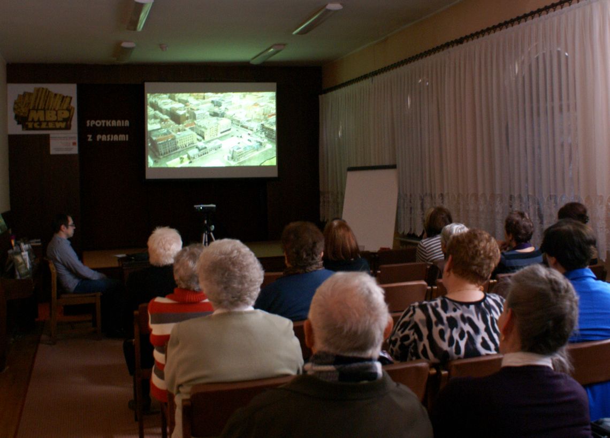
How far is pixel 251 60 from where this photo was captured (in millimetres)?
9250

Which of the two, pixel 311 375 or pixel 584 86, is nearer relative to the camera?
pixel 311 375

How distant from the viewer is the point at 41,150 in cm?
920

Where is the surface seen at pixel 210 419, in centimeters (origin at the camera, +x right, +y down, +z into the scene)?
(-28, 60, 183)

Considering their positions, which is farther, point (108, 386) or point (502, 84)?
point (502, 84)

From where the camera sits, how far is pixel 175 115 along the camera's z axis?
30.2ft

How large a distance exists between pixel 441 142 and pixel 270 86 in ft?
11.4

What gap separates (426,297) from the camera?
3.78 m

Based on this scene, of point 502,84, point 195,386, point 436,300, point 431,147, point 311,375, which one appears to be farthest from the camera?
point 431,147

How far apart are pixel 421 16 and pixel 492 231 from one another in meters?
2.76

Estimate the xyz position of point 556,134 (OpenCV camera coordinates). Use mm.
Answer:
(2107, -708, 5129)

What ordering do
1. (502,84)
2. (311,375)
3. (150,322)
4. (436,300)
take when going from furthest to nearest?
(502,84), (150,322), (436,300), (311,375)

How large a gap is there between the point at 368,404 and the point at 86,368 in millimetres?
4239

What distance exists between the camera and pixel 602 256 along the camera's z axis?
4.70m

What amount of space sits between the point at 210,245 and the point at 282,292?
549mm

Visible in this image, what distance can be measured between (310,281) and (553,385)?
1.58 metres

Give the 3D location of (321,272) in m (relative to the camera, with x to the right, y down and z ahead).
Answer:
(0.08, 0.26, 3.02)

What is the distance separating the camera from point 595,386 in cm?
216

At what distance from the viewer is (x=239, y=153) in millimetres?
9438

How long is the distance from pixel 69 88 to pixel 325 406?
9053 millimetres

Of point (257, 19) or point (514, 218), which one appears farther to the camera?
point (257, 19)

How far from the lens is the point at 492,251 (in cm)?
234

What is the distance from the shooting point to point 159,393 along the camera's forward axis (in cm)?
287
